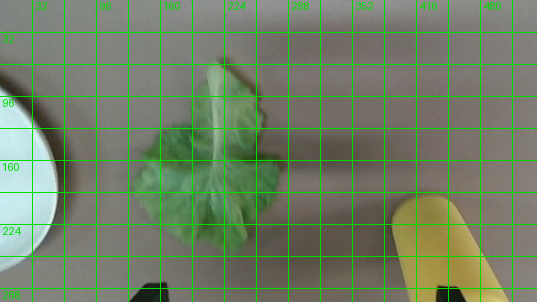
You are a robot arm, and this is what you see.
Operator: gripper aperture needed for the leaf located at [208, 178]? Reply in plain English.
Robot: I'd put it at 4.4 inches.
